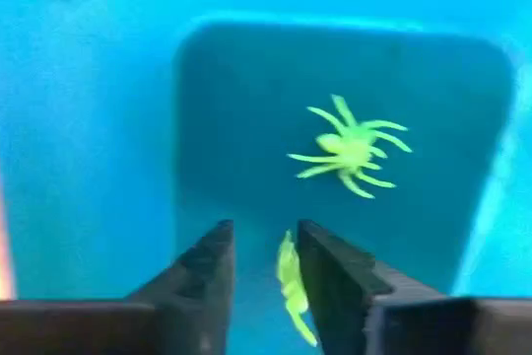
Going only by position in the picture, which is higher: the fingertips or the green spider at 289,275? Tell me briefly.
The fingertips are higher in the picture.
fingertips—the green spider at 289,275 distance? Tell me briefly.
25 millimeters away.
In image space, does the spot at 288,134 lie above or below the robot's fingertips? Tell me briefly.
The spot at 288,134 appears above the robot's fingertips in the shot.
